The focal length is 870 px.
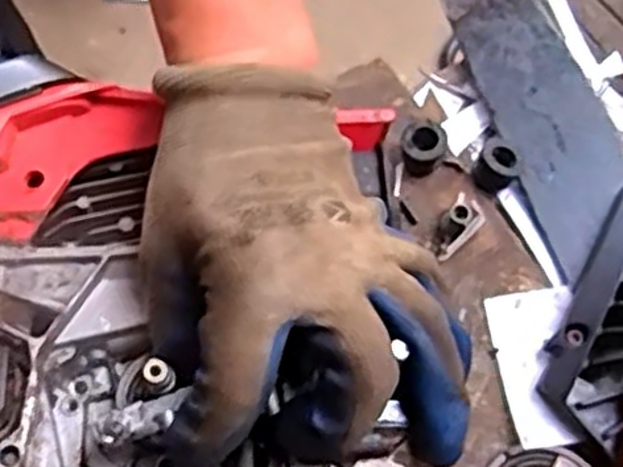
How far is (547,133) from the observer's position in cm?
49.5

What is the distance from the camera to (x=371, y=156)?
37.7cm

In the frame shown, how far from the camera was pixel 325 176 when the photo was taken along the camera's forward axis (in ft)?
1.022

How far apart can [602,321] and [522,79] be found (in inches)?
6.22

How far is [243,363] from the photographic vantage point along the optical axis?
0.918 feet

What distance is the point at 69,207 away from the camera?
14.22 inches

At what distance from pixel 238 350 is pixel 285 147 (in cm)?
7.3

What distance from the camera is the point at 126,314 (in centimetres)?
34.6

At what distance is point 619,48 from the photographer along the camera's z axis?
1.720ft

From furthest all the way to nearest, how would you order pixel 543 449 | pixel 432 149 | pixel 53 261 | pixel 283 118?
1. pixel 432 149
2. pixel 543 449
3. pixel 53 261
4. pixel 283 118

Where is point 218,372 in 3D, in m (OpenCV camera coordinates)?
(-0.029, 0.044, 0.280)

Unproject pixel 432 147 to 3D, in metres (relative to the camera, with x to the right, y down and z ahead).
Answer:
(0.067, -0.048, 0.479)

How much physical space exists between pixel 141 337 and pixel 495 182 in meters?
0.229

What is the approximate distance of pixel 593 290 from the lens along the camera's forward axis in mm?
440

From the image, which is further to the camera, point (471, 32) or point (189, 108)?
point (471, 32)

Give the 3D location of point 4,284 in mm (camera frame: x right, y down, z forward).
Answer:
(-117, 19, 342)

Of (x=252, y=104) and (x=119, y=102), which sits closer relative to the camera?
(x=252, y=104)

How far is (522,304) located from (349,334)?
202 millimetres

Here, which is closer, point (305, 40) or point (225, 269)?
point (225, 269)

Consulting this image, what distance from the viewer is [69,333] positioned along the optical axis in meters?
0.339

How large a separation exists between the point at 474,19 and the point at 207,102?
27.1 cm

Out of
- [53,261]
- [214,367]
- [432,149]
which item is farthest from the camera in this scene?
[432,149]

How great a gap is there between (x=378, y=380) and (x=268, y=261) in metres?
0.052
